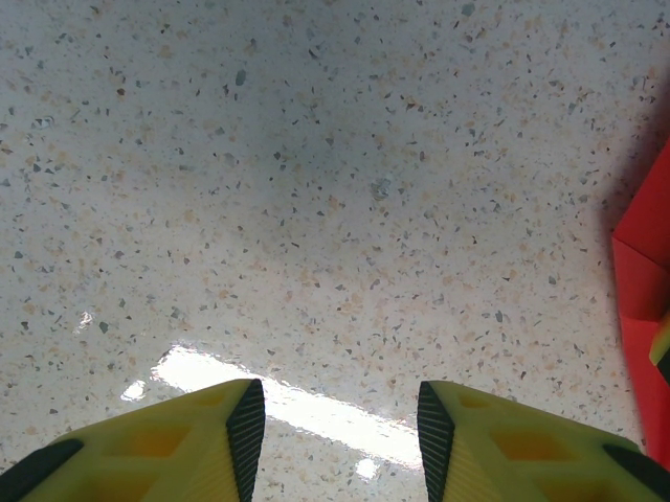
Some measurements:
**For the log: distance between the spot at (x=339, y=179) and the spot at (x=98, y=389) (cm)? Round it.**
12

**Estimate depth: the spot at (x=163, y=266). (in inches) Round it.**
6

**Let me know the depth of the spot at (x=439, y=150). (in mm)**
154

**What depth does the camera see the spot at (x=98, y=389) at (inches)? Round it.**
6

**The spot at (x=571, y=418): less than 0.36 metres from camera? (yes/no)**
yes

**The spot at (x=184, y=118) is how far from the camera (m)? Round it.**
0.14

